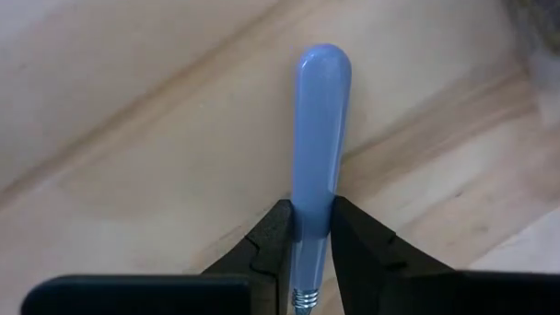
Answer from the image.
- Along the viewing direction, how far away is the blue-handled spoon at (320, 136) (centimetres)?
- The camera is 8.5 cm from the blue-handled spoon at (320, 136).
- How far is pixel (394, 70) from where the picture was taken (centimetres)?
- The depth is 10.1 cm.
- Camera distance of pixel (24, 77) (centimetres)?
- 8.1 cm.
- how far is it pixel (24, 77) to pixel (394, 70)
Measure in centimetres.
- Straight line: 11.1 cm.
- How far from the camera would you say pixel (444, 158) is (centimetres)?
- I'd estimate 11.6 cm.
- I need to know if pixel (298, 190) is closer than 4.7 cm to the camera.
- no
